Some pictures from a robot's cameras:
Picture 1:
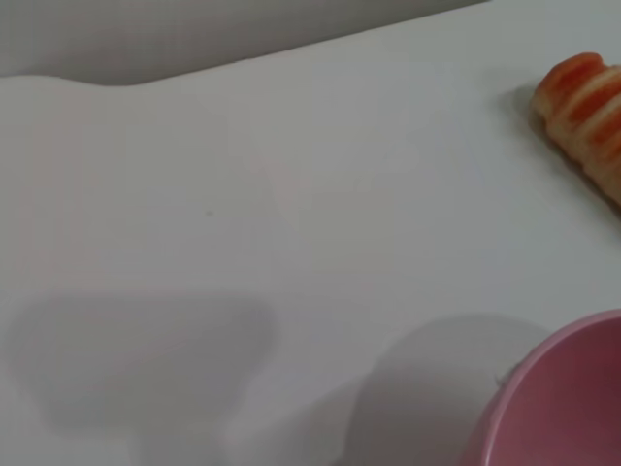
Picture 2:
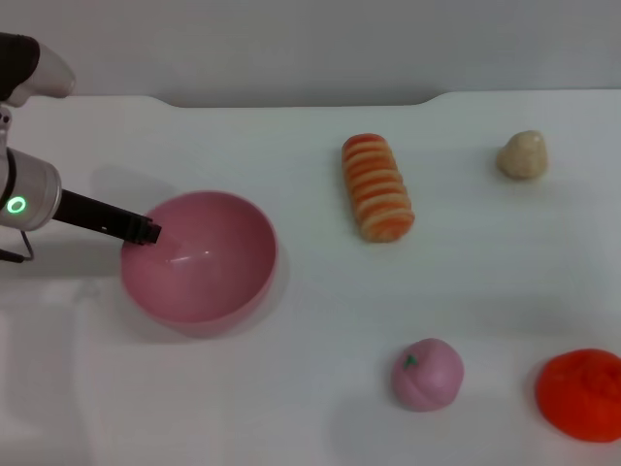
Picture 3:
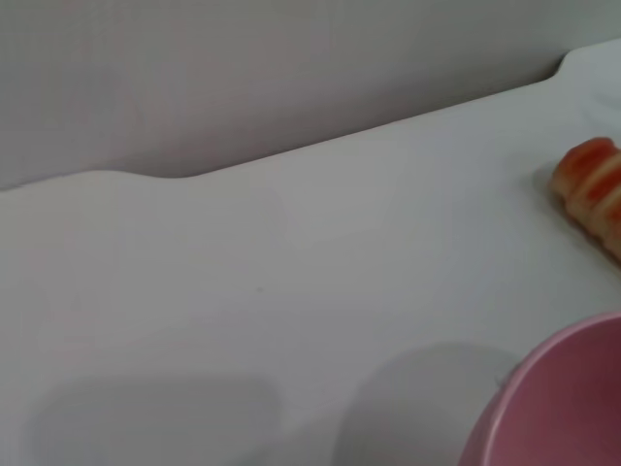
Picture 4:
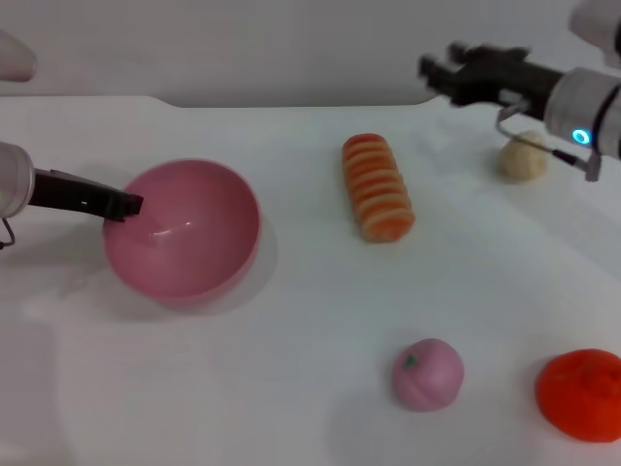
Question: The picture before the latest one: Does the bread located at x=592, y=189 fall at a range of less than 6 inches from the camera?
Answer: No

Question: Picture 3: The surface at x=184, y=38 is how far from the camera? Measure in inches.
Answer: 12.0 inches

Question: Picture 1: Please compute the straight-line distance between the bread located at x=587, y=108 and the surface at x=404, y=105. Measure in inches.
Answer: 3.9 inches

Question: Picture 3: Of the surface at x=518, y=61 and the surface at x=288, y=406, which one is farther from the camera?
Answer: The surface at x=518, y=61

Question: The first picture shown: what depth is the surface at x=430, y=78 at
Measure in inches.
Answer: 14.3 inches

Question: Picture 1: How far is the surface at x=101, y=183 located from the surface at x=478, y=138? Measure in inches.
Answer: 8.2 inches

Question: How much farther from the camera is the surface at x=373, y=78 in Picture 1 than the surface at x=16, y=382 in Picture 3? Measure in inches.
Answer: 3.6 inches

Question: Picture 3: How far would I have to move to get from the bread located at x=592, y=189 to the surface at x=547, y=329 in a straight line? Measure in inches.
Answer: 3.6 inches

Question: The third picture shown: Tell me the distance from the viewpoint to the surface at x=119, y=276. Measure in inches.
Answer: 12.0 inches

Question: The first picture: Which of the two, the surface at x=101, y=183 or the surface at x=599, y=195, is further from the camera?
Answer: The surface at x=599, y=195

